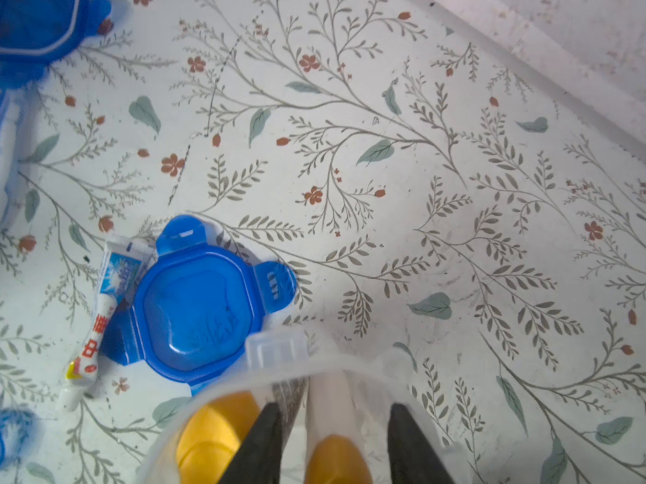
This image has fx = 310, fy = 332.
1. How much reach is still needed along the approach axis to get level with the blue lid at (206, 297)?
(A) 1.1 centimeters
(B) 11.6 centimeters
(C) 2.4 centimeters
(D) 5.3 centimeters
B
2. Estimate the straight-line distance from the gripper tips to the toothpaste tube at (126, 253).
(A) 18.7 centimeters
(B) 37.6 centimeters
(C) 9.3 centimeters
A
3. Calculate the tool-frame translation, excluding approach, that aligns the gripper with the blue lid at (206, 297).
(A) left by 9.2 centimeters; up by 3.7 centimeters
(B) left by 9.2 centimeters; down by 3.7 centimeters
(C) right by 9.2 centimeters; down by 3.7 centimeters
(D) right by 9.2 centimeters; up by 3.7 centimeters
B
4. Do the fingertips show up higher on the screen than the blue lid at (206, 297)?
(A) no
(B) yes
A
